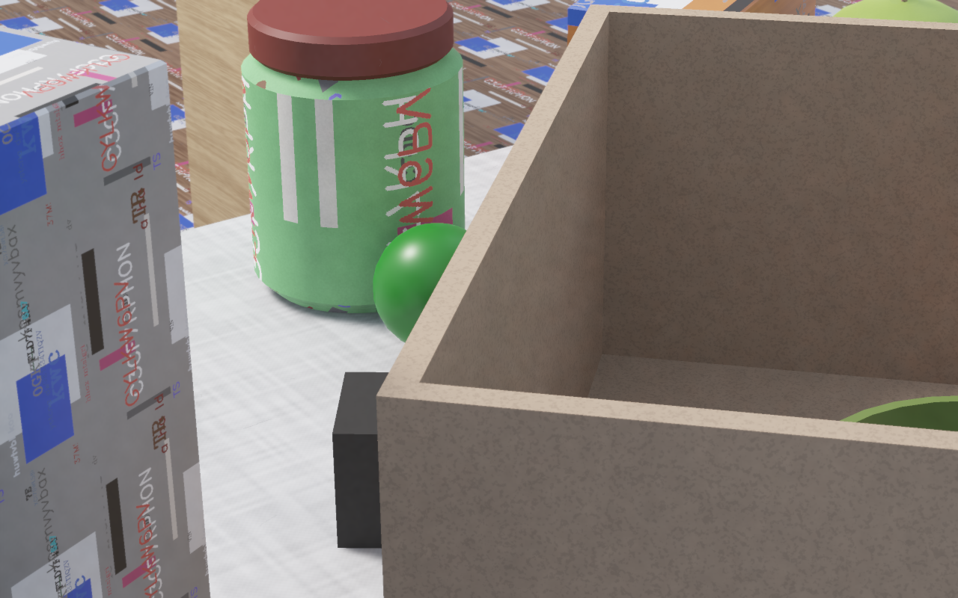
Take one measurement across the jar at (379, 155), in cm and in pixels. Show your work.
True size ≈ 7.5 cm
Edges: (247, 157), (463, 154)
Size in pixels = √((463 - 247)² + (157 - 154)²) = 216 px
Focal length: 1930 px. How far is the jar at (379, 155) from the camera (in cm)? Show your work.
Depth = focal length · true size / size in pixels = 1930 · 7.5 / 216 = 67.0 cm
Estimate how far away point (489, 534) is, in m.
0.37
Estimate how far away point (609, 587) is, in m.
0.37
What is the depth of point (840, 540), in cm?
35.8
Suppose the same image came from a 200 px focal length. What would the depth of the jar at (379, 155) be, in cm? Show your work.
Depth = focal length · true size / size in pixels = 200 · 7.5 / 216 = 6.9 cm
